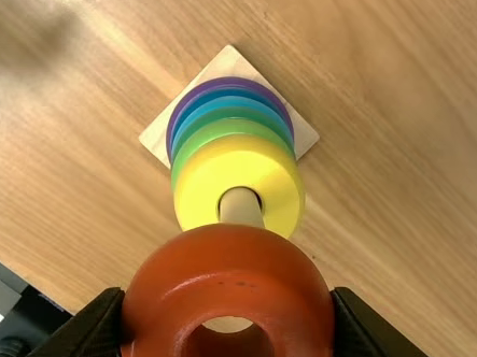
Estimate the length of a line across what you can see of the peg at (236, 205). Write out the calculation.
True size ≈ 1.5 cm
Opposite edges: (219, 203), (260, 208)
Size in pixels = √((260 − 219)² + (208 − 203)²) = 41 px
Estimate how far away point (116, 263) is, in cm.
30.7
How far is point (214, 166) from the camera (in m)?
0.147
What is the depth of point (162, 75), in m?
0.275
